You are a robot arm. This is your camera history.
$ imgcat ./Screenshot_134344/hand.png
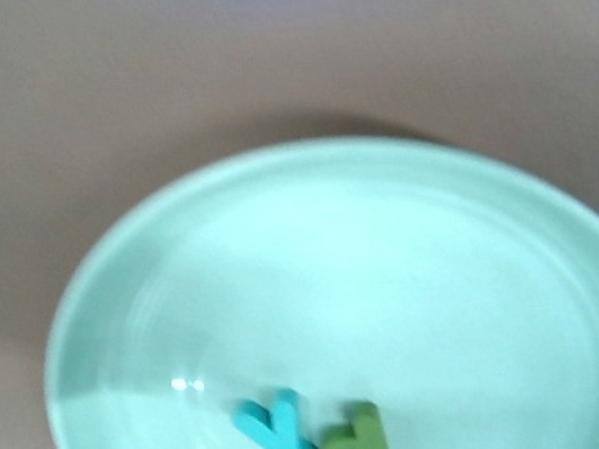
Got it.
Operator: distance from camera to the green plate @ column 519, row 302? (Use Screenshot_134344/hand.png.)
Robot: Approx. 18.5 cm.
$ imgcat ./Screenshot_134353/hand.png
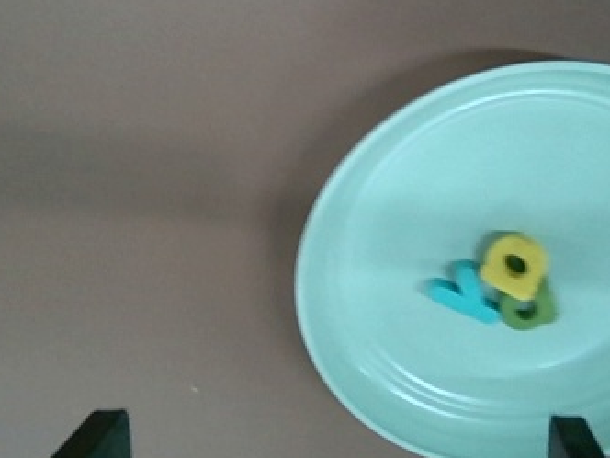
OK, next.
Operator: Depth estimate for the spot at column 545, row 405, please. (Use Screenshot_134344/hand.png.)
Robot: Approx. 19.7 cm.
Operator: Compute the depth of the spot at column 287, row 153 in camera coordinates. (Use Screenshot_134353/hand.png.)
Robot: Approx. 29.6 cm.
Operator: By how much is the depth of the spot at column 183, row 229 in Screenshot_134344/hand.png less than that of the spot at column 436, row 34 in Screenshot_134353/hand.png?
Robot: 8.8 cm.
